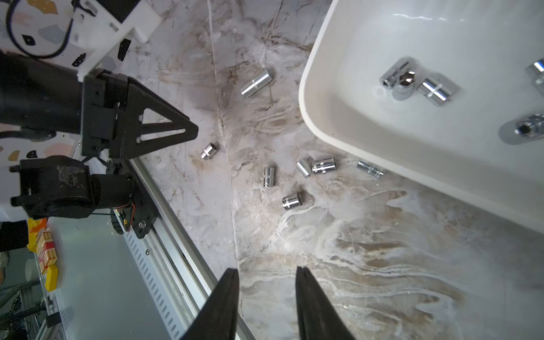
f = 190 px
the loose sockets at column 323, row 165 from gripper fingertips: 14.7 cm.
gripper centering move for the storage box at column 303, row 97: 3.1 cm to the right / 6.4 cm up.
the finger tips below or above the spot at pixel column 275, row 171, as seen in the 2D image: Below.
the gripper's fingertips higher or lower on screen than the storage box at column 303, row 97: Lower.
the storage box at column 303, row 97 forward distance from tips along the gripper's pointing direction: 12.6 cm.
